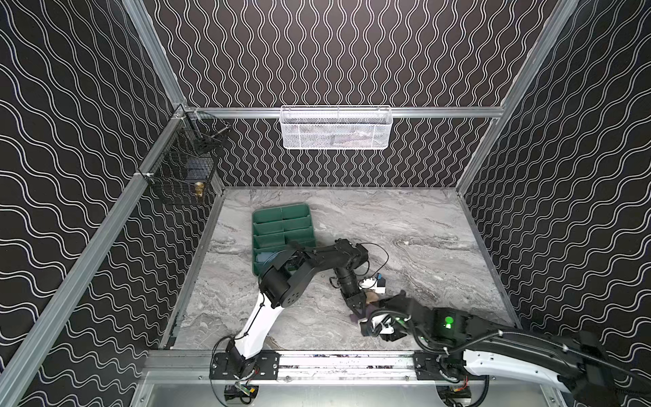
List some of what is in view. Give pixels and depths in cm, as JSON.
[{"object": "black wire basket", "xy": [184, 166], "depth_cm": 93.9}, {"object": "white wire basket", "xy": [300, 130], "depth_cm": 87.4}, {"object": "small brass object", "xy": [198, 186], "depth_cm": 83.1}]
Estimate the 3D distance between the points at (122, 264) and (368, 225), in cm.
84.4
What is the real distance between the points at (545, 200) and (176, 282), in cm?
126.1
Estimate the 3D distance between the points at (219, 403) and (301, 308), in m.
0.338
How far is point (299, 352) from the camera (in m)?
0.795
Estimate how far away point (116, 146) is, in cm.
66.0
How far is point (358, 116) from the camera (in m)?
0.935
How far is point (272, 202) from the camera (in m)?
1.176
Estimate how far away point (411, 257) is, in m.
0.998
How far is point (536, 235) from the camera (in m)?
0.799
